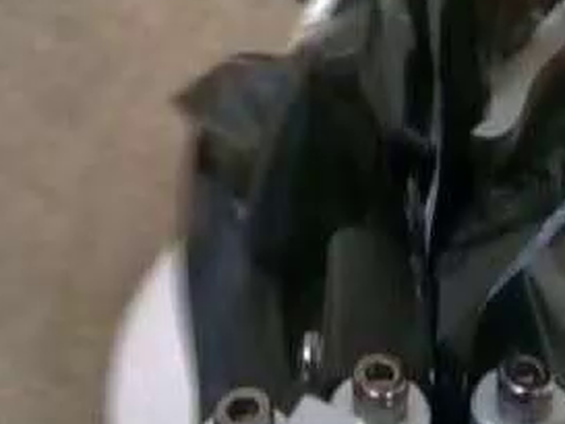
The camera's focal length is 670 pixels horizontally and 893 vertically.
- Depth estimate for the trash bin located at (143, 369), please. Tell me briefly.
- About 41.9cm from the camera.
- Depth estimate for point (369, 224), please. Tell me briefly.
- About 12.7cm from the camera.
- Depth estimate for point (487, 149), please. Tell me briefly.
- About 12.1cm from the camera.
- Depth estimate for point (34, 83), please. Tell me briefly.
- About 50.3cm from the camera.
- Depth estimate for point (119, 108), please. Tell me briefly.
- About 53.1cm from the camera.
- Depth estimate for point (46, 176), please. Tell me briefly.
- About 48.6cm from the camera.
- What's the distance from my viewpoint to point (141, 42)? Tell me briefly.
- Around 56.1cm.
